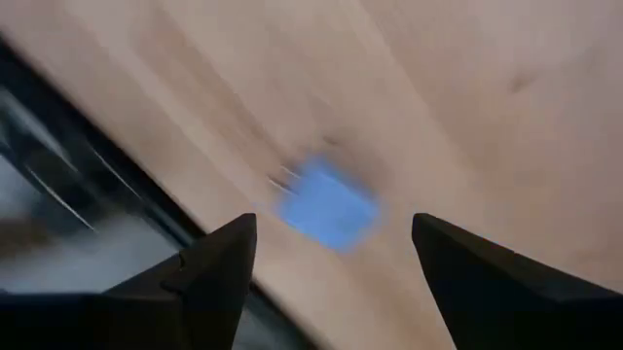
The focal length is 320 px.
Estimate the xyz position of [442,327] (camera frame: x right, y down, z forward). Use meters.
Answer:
(0.115, 0.134, 0.273)

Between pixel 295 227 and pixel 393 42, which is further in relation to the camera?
pixel 295 227

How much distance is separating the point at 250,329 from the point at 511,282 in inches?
10.70

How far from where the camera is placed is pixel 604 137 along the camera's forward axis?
0.200 m

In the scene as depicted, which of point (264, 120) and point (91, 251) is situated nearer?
point (264, 120)

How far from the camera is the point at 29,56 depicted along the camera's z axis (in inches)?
8.04

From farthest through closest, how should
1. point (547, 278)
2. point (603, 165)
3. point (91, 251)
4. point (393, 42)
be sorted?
1. point (91, 251)
2. point (603, 165)
3. point (393, 42)
4. point (547, 278)

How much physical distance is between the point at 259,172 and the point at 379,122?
89 mm

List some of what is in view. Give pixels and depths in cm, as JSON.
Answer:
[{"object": "block", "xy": [329, 206], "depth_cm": 21.3}]

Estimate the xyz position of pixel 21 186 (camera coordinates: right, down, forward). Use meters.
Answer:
(-0.213, 0.010, 0.232)

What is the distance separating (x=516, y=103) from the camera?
0.195 meters

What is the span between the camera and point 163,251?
253 mm

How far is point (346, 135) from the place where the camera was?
210 mm

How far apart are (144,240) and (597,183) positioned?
0.332 meters

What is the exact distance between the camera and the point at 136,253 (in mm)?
255

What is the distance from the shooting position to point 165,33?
7.58 inches

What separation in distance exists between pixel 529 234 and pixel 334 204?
14.9cm

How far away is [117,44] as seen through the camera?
0.197m
